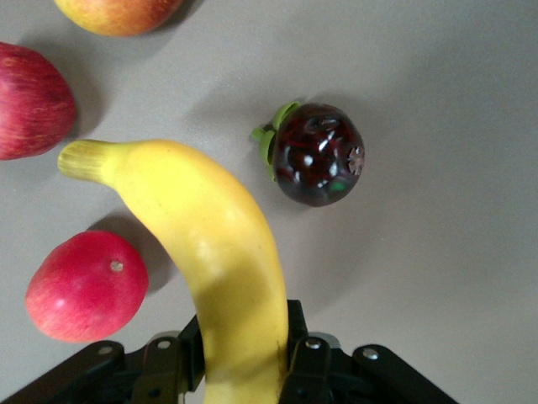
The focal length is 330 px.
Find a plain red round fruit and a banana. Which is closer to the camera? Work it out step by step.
Plain red round fruit: at (87, 290), depth ≈ 20.9 cm
Banana: at (195, 206), depth ≈ 11.2 cm
Compare the depths: 11.2 < 20.9
Closer: banana
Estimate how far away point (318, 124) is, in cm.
18.1
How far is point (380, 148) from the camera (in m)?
0.23
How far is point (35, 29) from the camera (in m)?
0.22
